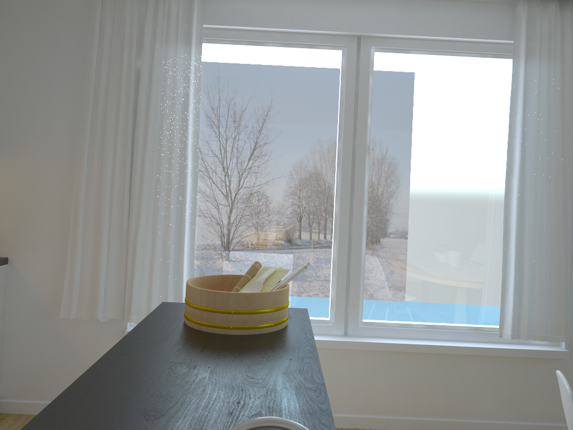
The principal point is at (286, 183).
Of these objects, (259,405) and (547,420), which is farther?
(547,420)

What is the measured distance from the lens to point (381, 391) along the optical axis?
3075mm

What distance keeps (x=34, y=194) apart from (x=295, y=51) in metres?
1.87

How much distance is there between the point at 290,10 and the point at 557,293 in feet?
7.81

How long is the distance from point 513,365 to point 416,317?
65 cm

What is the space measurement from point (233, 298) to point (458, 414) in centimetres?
218

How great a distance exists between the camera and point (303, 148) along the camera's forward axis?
126 inches

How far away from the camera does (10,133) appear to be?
309 centimetres

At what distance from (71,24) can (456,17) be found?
243 centimetres

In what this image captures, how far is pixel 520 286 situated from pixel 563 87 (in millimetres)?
1265

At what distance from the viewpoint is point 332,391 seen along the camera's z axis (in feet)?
10.1

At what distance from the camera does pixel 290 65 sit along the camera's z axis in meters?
3.21

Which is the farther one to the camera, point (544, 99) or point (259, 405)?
point (544, 99)

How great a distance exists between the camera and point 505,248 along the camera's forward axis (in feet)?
10.1

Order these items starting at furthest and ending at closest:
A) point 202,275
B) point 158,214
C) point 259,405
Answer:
point 202,275 > point 158,214 > point 259,405

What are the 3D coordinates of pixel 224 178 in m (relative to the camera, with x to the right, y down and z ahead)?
(-0.40, -0.03, 3.19)

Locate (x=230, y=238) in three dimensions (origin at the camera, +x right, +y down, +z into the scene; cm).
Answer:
(-36, 35, 318)

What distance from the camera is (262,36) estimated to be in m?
3.18

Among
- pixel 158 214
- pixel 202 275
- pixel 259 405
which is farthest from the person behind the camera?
pixel 202 275

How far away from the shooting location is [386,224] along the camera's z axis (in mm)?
3193

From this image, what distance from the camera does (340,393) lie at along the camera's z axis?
10.1 feet

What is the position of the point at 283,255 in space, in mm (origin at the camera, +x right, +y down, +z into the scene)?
(-20, 458, 3180)
